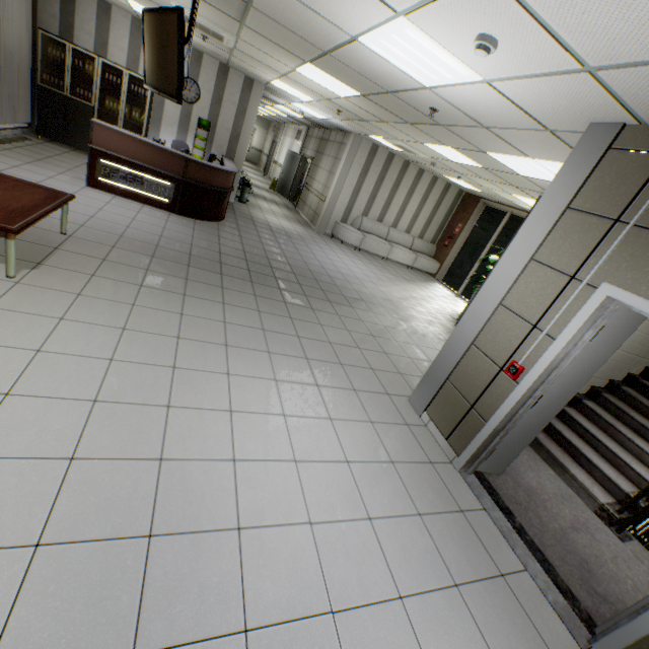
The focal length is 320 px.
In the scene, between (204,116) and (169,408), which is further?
(204,116)

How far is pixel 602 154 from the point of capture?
2.69 m

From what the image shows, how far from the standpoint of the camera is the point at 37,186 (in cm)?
401

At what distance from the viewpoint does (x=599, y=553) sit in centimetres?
313

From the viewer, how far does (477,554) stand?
257 centimetres

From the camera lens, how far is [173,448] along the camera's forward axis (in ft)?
7.64

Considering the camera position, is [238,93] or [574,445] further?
[238,93]

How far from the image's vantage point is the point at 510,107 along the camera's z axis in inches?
129

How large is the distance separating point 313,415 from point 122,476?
166 cm

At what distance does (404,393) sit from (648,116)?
11.0ft

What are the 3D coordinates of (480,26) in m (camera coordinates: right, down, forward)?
(1.06, -2.04, 2.22)

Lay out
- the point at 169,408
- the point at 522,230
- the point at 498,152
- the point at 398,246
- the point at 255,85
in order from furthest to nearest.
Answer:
the point at 398,246
the point at 255,85
the point at 498,152
the point at 522,230
the point at 169,408

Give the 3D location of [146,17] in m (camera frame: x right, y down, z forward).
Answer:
(-2.28, -3.94, 4.16)

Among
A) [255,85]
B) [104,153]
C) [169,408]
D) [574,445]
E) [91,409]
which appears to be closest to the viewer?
[91,409]

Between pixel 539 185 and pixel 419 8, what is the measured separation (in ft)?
15.9

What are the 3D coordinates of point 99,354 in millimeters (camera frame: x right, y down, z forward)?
(-1945, 259, 2811)

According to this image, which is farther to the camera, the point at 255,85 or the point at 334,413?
the point at 255,85

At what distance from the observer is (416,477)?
3041mm

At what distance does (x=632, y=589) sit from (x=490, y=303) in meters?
2.81

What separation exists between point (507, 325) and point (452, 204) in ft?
35.9

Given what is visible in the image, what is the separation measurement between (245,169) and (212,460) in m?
21.0

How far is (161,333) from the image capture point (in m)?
3.38

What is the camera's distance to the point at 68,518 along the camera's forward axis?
5.73 ft
